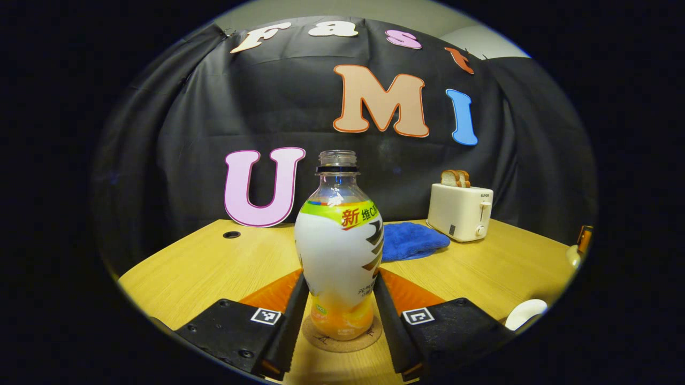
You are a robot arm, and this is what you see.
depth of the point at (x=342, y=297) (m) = 0.099
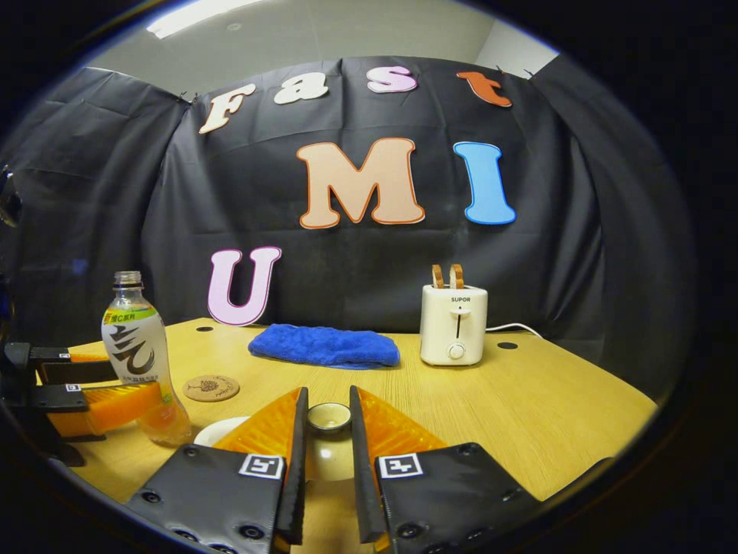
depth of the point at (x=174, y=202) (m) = 0.791
